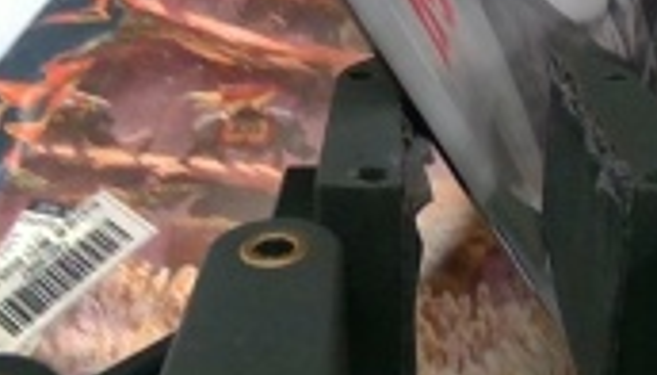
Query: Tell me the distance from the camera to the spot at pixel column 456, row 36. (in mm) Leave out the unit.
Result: 108
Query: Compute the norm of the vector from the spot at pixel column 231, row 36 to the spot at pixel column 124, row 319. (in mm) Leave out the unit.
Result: 92
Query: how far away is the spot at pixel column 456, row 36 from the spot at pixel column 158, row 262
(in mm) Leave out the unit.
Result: 107
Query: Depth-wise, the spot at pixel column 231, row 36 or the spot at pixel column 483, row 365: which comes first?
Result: spot at pixel column 483, row 365
